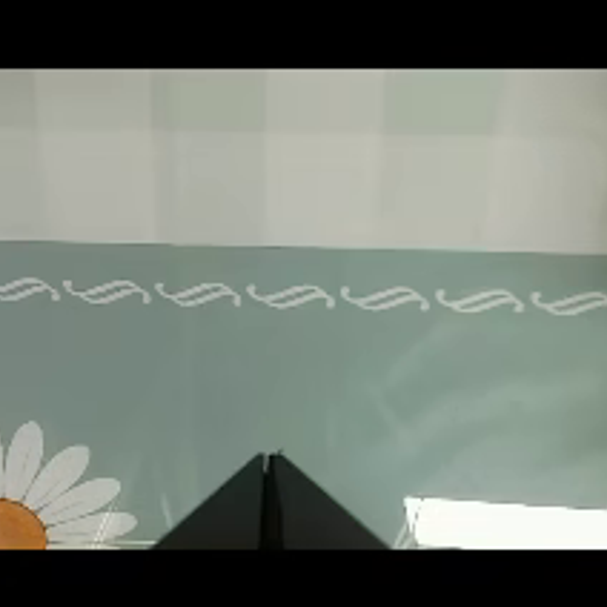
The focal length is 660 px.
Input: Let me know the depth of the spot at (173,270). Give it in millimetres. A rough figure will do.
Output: 259
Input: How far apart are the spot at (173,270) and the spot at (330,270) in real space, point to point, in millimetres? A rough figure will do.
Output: 62
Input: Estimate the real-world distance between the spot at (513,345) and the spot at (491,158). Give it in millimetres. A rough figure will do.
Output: 75
